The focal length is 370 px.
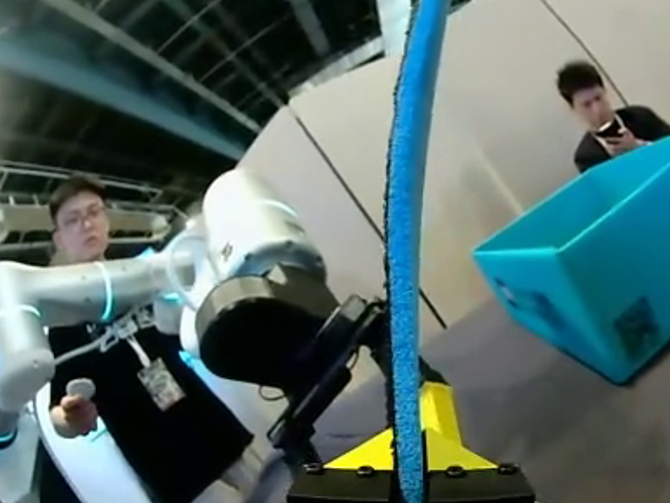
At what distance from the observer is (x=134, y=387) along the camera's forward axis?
0.836m

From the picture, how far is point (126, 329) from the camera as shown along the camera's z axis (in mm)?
892

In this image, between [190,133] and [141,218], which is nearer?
[190,133]

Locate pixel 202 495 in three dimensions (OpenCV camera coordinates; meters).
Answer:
(-0.435, 0.686, 0.863)

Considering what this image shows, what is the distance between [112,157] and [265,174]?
15.106 ft

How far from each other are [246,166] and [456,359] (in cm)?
162.9

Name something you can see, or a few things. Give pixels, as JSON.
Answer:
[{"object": "insole", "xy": [406, 214]}]

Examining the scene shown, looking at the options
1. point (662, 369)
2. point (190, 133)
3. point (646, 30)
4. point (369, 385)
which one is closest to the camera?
point (662, 369)

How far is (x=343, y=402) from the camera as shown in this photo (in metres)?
0.841

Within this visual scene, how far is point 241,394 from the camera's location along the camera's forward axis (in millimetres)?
1998

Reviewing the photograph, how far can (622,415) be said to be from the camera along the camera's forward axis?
0.201 meters

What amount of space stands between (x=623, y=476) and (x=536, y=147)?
67.85 inches

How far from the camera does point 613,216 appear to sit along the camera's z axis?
232 millimetres

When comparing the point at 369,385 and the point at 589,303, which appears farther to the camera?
the point at 369,385

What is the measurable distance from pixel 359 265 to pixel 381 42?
199.40 inches

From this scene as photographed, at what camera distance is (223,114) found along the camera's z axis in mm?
5961

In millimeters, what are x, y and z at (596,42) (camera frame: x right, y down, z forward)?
(1201, -1116, 1269)

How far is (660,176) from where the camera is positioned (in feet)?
0.729
